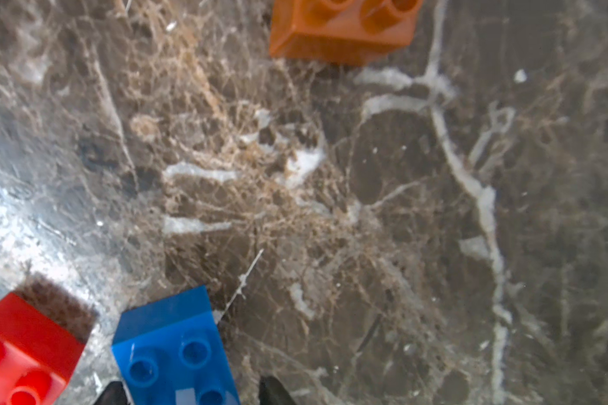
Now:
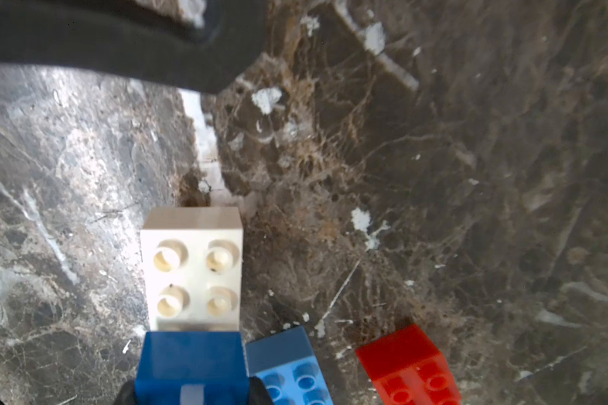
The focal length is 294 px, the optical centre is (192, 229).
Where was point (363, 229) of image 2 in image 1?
out of view
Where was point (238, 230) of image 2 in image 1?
out of view
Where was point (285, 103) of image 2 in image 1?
out of view
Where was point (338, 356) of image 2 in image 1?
out of view
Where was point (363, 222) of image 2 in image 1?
out of view
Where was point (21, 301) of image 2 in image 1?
out of view
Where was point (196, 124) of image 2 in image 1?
out of view
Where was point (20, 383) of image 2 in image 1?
out of view
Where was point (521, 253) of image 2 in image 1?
[73, 147]
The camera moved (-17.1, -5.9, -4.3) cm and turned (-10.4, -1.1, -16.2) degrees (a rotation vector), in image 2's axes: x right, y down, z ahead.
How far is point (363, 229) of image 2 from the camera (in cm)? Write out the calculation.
Same point in image 1: out of view, so can't triangulate
Estimated depth ~ 12.8 cm
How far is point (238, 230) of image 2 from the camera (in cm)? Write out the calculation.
Same point in image 1: out of view, so can't triangulate
Estimated depth ~ 9.0 cm
